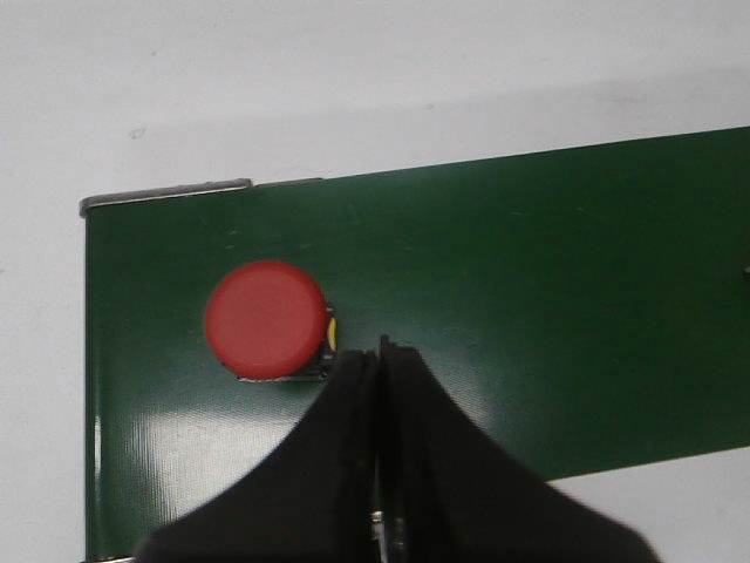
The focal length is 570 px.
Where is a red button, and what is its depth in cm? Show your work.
Position in the image: (264, 323)
Endpoints: (222, 363), (309, 276)
Span in the image = sqrt((309 - 222)^2 + (363 - 276)^2) = 123 px
True span ≈ 3.8 cm
Distance from the camera = focal length * true span / span in the image = 570 * 3.8 / 123 = 17.6 cm
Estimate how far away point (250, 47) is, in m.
0.373
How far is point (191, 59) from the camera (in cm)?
36.9
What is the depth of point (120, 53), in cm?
36.8
